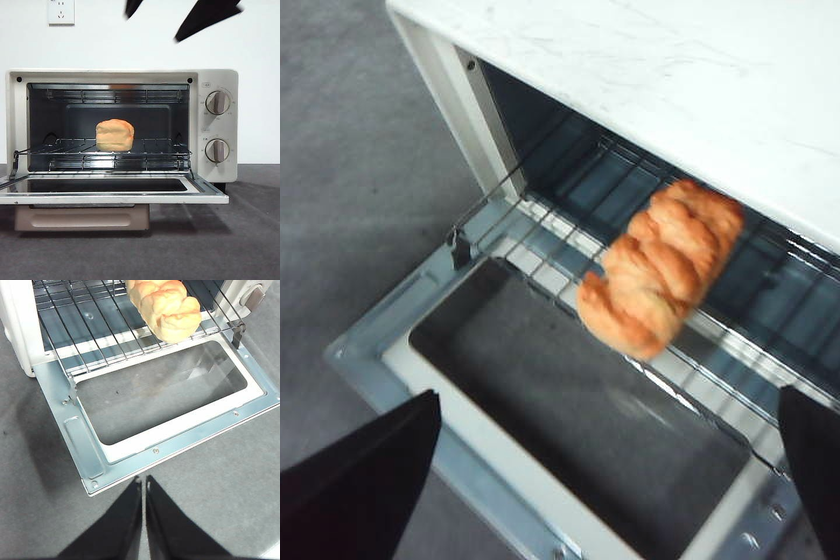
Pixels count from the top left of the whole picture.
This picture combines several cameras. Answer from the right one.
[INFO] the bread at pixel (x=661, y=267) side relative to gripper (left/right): right
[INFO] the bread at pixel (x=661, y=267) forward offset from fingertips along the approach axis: 14 centimeters
